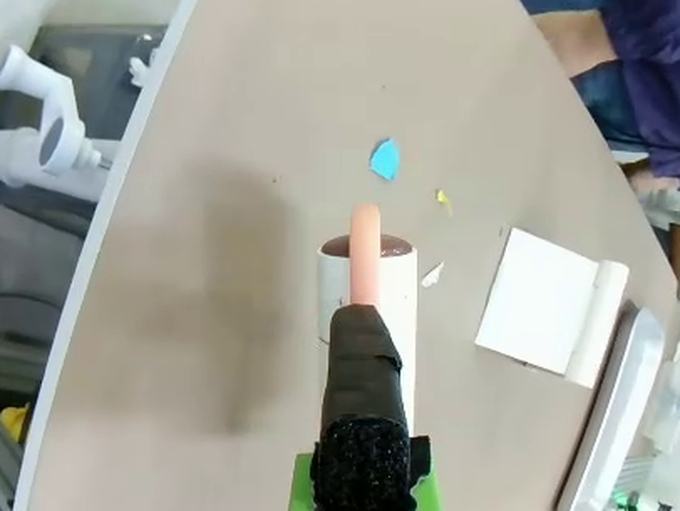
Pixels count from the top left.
the blue scrap @ (x=384, y=158) vs the table @ (x=282, y=82) farther	The blue scrap.
est. distance the table @ (x=282, y=82) to the blue scrap @ (x=384, y=158)	9.0 cm.
range to the spot at (x=233, y=490)	31.6 cm.
depth of the spot at (x=277, y=329)	31.7 cm.
true distance the spot at (x=223, y=485) to the spot at (x=419, y=141)	23.4 cm.
distance from camera to the spot at (x=235, y=19)	25.8 cm.
deeper of the spot at (x=223, y=485) and the spot at (x=357, y=480)	The spot at (x=223, y=485).
the spot at (x=654, y=330)–the spot at (x=233, y=490) distance	86.6 cm.
